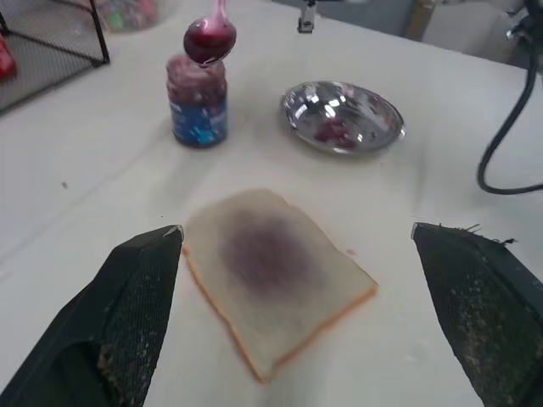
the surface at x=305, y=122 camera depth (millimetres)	392
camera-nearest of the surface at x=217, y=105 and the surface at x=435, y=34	surface at x=217, y=105
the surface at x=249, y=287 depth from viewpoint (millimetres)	232
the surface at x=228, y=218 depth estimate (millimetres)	273
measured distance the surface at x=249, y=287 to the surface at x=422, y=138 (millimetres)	285
